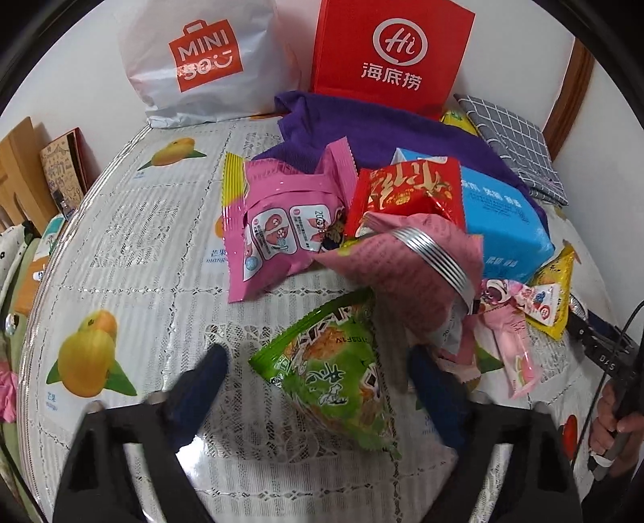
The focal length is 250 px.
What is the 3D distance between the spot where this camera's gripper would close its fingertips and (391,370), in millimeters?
46

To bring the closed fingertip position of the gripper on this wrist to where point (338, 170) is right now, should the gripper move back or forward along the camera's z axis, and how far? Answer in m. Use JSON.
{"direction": "forward", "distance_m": 0.030}

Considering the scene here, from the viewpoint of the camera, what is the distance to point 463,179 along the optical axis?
0.508 feet

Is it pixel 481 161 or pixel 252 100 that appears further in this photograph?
pixel 481 161

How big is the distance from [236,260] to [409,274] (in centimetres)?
9.7

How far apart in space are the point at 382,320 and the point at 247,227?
97 millimetres

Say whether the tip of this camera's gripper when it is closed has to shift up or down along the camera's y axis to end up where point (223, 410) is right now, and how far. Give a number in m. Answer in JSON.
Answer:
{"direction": "down", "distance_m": 0.032}

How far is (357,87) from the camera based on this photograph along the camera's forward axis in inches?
11.45

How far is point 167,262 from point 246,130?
0.698ft

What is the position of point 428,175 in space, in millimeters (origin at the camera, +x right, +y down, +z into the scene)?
(60, -56, 115)

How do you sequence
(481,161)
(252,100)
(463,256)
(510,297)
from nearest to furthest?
(463,256) < (510,297) < (252,100) < (481,161)

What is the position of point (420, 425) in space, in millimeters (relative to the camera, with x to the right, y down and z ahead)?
(58, 82, 113)

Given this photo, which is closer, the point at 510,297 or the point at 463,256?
the point at 463,256

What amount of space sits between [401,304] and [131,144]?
40.7 cm

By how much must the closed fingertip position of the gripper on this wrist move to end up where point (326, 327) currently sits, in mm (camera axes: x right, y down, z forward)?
(4, -15, -28)

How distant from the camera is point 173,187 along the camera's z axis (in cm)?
19.6

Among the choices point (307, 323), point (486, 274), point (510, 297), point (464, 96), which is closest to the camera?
point (307, 323)

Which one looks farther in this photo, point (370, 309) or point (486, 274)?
point (486, 274)

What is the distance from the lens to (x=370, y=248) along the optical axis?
0.345ft

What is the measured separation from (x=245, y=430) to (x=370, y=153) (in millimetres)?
291

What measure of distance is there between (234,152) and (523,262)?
30.6 cm

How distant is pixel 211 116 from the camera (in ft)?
0.92

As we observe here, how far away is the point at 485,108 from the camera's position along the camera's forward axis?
0.34 meters

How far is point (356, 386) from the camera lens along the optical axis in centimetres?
7.5

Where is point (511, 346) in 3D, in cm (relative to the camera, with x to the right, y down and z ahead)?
(14.0, 4.8, 13.3)

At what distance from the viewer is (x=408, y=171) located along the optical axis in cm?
12.1

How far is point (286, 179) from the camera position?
0.406 feet
